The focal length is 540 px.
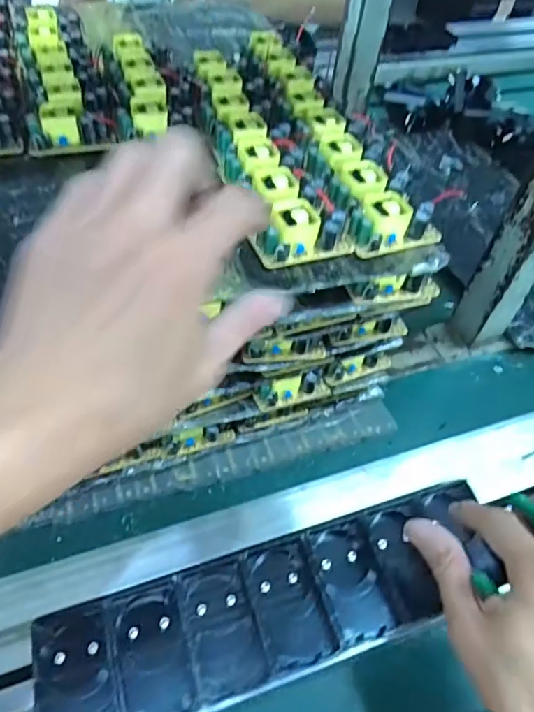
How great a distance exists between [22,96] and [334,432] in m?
0.375

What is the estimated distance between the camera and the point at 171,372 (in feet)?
0.693

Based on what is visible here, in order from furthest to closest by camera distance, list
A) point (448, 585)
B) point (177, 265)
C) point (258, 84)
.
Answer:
point (258, 84), point (448, 585), point (177, 265)

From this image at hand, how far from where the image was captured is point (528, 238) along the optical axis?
0.456 metres

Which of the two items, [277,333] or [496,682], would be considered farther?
[277,333]

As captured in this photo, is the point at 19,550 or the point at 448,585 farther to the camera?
the point at 19,550

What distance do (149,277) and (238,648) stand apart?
241 mm

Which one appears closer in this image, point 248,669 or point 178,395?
point 178,395

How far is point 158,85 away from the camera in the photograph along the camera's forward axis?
1.409 feet

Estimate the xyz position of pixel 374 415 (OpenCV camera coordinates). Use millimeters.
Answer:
(99, 54, 494)

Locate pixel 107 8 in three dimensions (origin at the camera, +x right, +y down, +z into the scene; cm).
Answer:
(-17.1, -37.5, 56.5)

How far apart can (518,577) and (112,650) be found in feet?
0.743

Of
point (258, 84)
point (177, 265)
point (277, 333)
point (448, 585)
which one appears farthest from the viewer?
point (258, 84)

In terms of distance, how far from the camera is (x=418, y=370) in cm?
54.6

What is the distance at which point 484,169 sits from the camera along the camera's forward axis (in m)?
0.770

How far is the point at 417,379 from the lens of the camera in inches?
21.29

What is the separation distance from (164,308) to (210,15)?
529 mm

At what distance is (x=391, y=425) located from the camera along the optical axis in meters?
0.487

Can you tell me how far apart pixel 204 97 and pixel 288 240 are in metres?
0.178

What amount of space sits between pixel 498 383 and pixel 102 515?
0.393m

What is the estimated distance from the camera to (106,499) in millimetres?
426

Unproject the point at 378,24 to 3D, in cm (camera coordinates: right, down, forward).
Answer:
(12.9, -38.6, 62.1)

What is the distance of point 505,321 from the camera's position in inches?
20.98
